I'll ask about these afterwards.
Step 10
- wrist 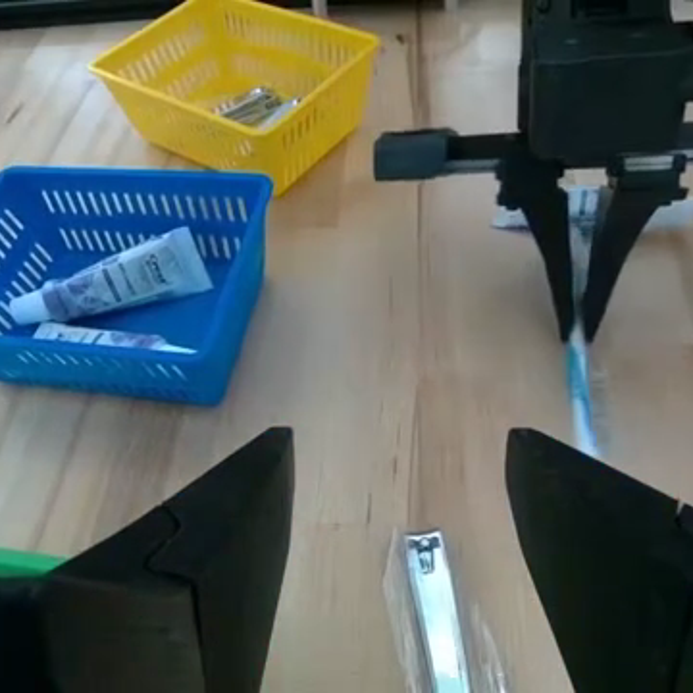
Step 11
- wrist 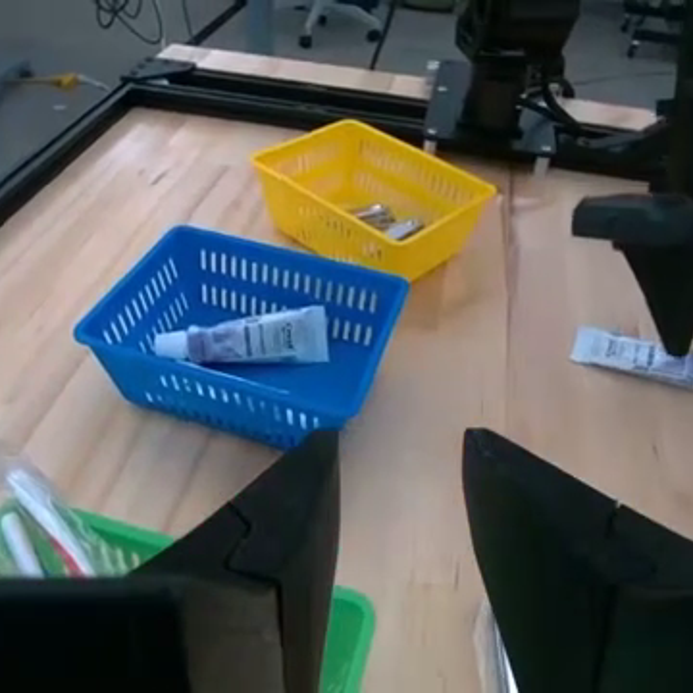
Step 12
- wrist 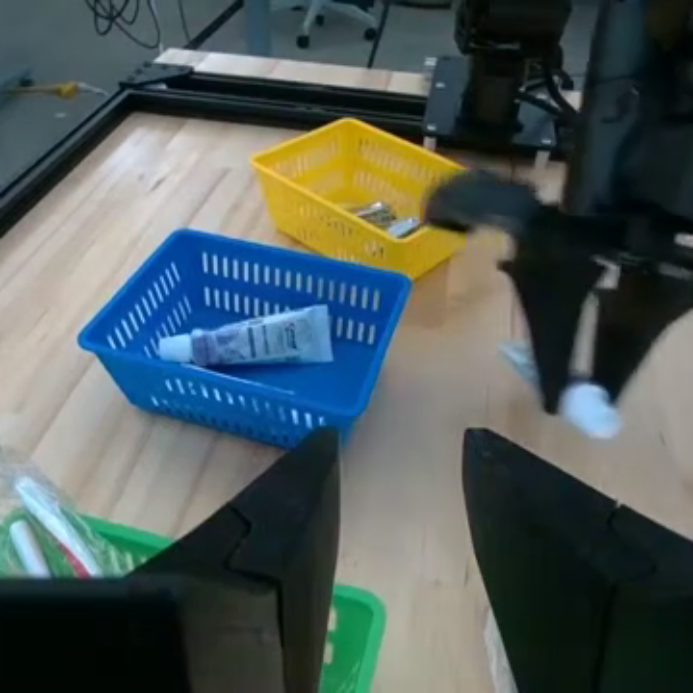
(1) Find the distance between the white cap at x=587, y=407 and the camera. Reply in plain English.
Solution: That's 29.2 cm.
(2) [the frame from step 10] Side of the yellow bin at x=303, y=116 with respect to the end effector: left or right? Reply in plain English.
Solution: The yellow bin at x=303, y=116? left.
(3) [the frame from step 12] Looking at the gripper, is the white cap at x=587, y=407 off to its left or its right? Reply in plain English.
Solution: Right for the white cap at x=587, y=407.
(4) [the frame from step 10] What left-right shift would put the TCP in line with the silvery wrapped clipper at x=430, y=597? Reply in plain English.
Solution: Just about 2.0 cm right.
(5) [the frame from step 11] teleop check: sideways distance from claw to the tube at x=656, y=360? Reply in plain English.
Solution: Maybe 18.8 cm right.
